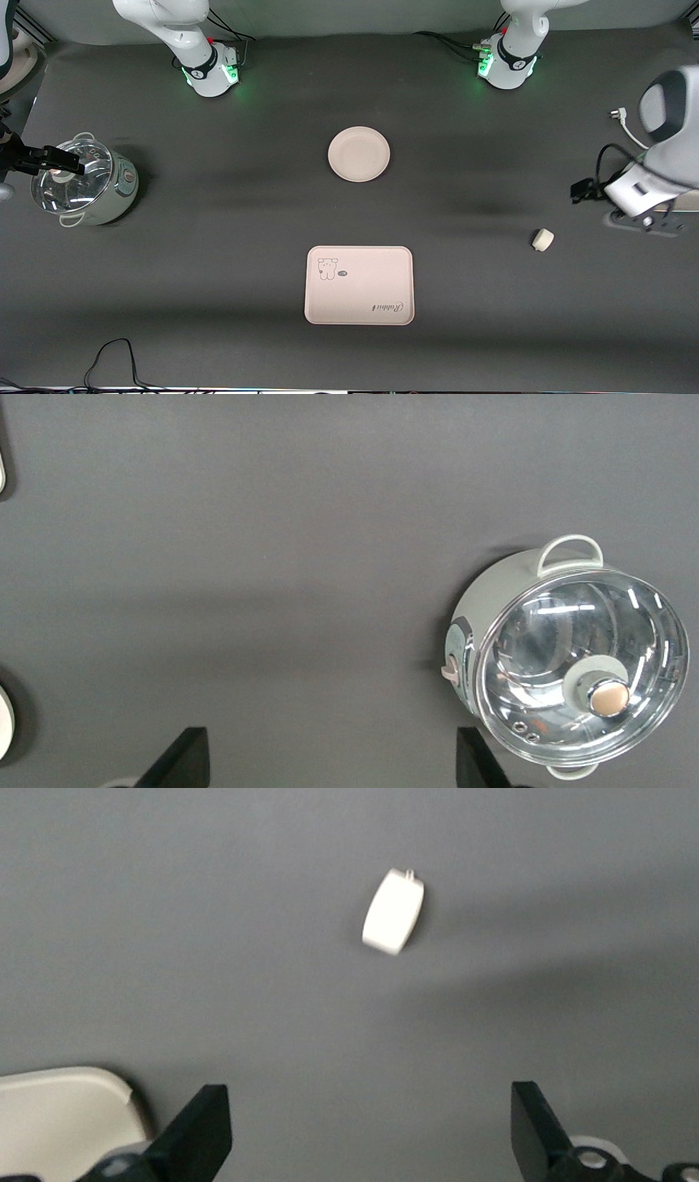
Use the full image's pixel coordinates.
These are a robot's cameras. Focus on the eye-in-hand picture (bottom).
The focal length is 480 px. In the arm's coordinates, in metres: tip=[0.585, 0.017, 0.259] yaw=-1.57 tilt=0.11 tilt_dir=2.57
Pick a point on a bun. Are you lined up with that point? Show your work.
Bun: at (396, 912)
Going straight down, the gripper lands at: (409, 947)
Error right in the image ≈ -0.009 m
Error up in the image ≈ 0.035 m
Image right, in the arm's axes = (cos(yaw), sin(yaw)) = (cos(-1.57), sin(-1.57)) = (0.001, -1.000)
Image up, in the arm's axes = (-sin(yaw), cos(yaw)) = (1.000, 0.001)
Move = error right × image right + error up × image up = -0.009 × (0.001, -1.000) + 0.035 × (1.000, 0.001) = (0.035, 0.009) m
New position = tip + move = (0.585, 0.017) + (0.035, 0.009) = (0.620, 0.026) m
Distance to move = √(0.035² + 0.009²) = 0.036 m
Lined up (within 0.02 m)? 0.036 ≥ 0.02, so no
